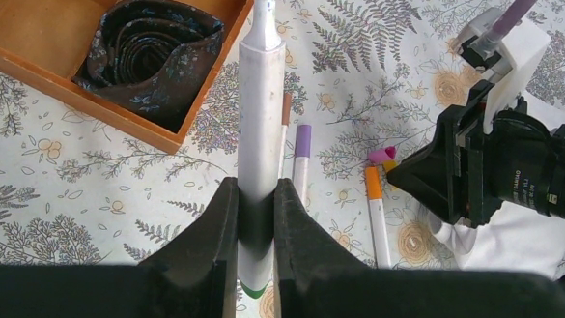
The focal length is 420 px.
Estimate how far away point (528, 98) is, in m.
0.458
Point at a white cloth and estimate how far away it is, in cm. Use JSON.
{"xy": [520, 243], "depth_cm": 41.4}
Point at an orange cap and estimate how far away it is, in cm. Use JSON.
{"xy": [372, 175], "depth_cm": 39.5}
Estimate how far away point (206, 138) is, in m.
0.357
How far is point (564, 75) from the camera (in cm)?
52.2
